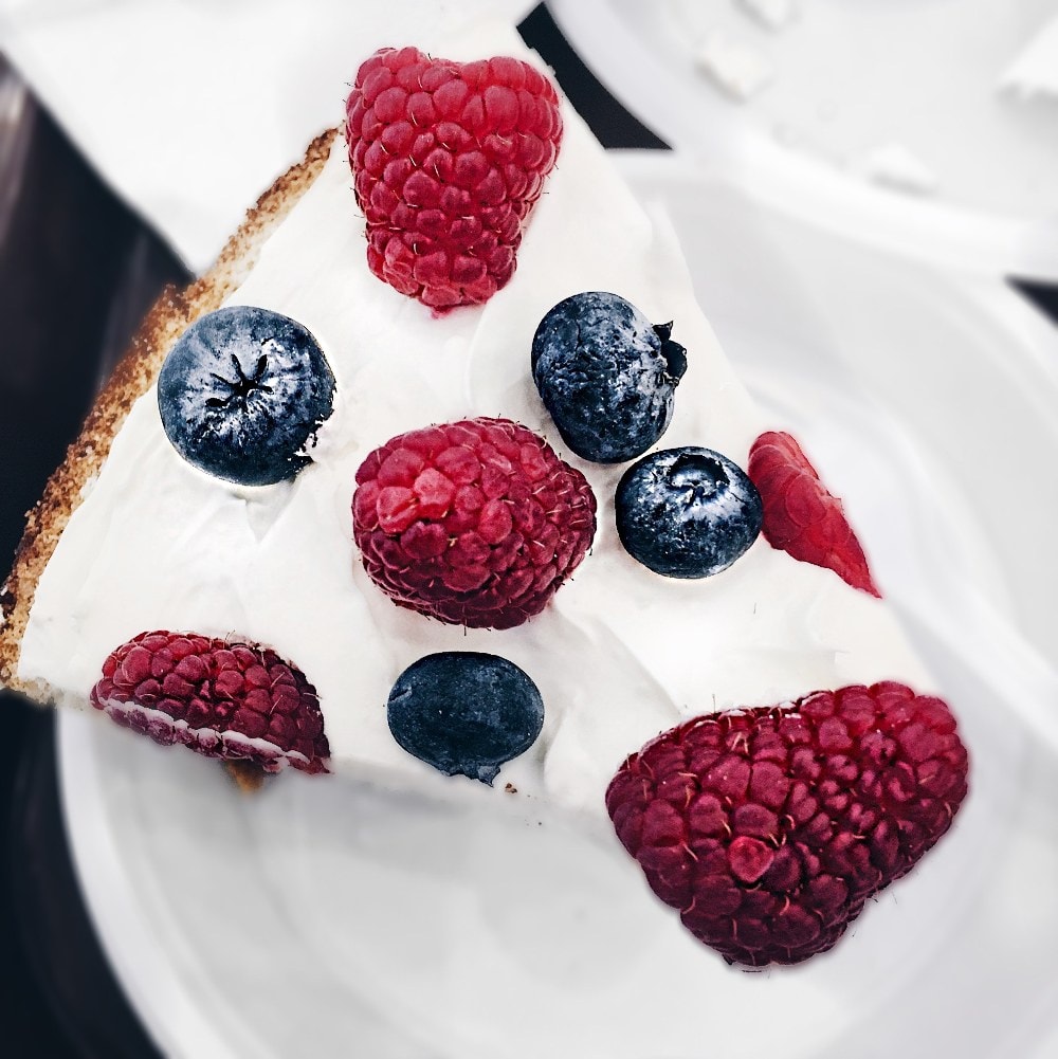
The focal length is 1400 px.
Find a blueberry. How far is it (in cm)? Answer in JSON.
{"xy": [244, 394], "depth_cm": 10.9}
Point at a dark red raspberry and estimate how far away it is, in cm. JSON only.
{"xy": [790, 815], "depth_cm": 10.9}
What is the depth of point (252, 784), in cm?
15.5
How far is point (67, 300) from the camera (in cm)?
15.9
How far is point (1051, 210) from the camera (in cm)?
16.1
